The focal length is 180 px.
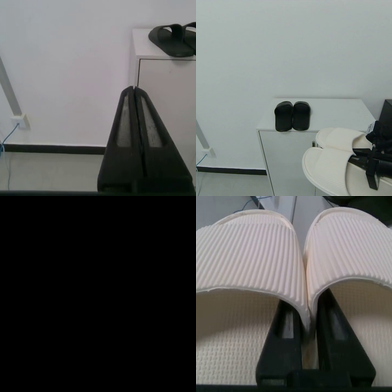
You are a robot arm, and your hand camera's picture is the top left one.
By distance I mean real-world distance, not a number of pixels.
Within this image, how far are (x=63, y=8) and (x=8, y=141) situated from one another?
2.521 ft

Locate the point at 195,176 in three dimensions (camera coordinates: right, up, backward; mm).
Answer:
(397, -322, -674)

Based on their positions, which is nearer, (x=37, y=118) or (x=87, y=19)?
(x=87, y=19)

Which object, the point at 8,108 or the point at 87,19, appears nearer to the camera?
the point at 87,19

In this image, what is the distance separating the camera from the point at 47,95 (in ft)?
2.678

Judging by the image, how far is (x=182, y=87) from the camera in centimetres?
43.9

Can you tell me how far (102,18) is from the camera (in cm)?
61.7

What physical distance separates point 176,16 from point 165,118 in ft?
1.195

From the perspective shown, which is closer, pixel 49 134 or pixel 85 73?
pixel 85 73

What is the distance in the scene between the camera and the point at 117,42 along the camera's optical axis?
2.144 ft

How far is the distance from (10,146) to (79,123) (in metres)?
0.436

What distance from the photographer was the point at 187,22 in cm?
59.5

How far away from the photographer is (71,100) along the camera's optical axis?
0.820 m

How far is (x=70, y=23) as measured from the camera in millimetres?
635

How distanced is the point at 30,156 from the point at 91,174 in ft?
1.197

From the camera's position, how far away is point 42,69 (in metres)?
0.747

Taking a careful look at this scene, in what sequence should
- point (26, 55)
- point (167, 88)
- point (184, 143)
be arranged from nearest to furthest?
1. point (167, 88)
2. point (184, 143)
3. point (26, 55)

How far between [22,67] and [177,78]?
0.599 m

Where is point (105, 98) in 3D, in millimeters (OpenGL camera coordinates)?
(35, -2, -794)

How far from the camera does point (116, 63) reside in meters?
0.698

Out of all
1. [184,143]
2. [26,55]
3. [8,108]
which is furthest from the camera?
[8,108]

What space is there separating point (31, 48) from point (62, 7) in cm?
19.6

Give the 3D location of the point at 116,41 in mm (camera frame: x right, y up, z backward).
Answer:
(67, 210, -653)
